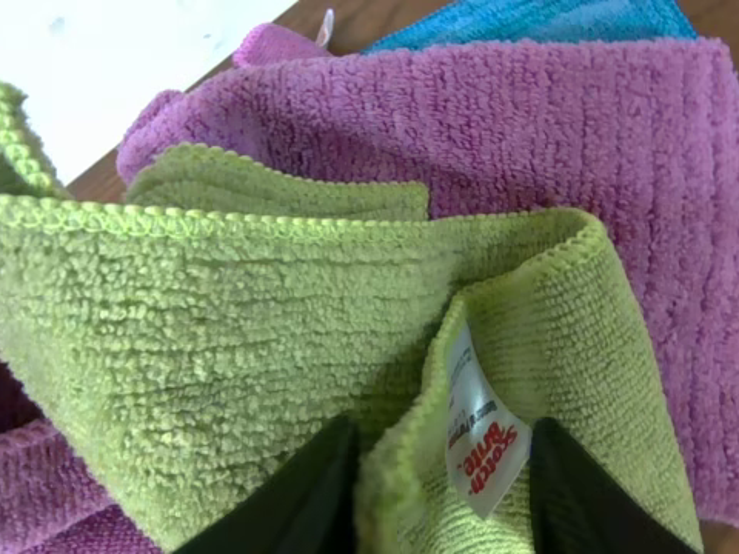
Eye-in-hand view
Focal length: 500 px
Input: Is the white care label near x=488, y=437 closer to the right or left edge of the photo?
A: left
B: right
Output: B
Input: Suppose you trimmed away the right half of the picture. Would most of the ribbed green cloth near x=197, y=328 remain?
A: no
B: yes
Output: B
Input: Which way should the white care label near x=488, y=437 slide to reach the farther side edge of the photo, right or left?
A: right
B: left
Output: B
